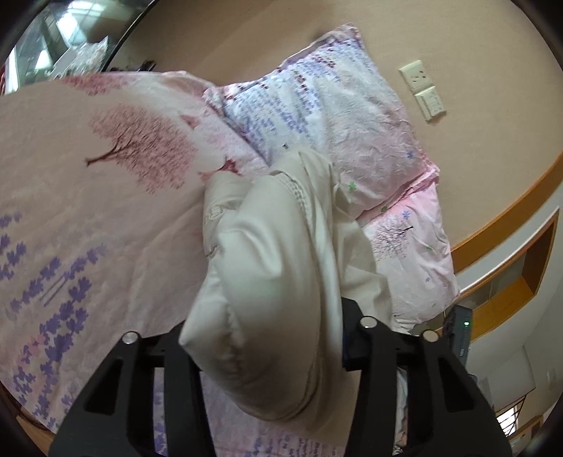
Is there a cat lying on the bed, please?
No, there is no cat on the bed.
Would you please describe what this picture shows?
A black gripper is at a bunched-up, pale greyish-beige piece of fabric above a bed with floral bedding, beside a beige wall.
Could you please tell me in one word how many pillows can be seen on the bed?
Two
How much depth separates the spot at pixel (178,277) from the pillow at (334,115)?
Looks like 10.0 inches.
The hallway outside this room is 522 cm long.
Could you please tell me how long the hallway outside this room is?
The hallway is 522 cm long.
